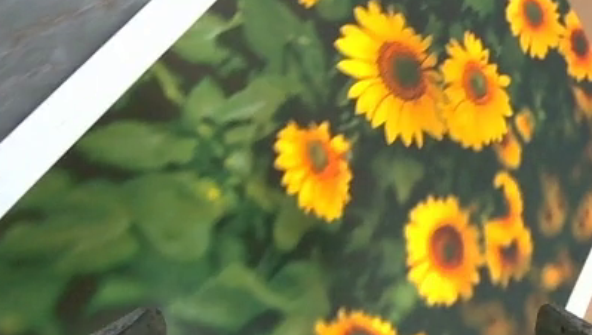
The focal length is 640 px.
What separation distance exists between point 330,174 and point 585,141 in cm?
21.0

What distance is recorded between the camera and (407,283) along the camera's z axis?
1.005ft

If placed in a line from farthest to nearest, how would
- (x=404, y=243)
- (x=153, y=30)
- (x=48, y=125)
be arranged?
(x=404, y=243), (x=153, y=30), (x=48, y=125)

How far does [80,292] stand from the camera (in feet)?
0.740

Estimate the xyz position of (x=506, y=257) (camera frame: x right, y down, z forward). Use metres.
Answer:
(0.119, 0.050, 0.349)

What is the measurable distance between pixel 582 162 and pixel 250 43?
242 mm

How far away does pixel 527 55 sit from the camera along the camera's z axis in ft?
1.254

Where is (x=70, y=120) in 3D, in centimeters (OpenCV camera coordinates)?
(-7.7, -1.5, 23.3)

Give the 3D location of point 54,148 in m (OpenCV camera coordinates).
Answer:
(-0.082, -0.005, 0.229)

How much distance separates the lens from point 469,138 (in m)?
0.344

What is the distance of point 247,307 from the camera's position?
25.8cm

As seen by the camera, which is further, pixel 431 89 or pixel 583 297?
pixel 583 297

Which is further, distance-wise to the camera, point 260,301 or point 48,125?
point 260,301

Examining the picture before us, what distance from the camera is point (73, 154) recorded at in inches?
9.12

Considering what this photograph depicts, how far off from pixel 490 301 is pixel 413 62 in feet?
0.440

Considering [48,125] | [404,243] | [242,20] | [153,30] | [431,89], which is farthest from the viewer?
[431,89]

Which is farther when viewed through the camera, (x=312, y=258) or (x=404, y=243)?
(x=404, y=243)

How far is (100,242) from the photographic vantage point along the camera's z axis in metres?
0.232

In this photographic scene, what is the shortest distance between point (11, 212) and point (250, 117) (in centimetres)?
9.8

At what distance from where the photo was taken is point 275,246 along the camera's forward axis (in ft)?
0.884

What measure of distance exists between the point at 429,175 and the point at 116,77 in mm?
159

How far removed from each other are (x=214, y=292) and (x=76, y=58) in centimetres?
9.8

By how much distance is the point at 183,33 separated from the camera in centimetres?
26.1
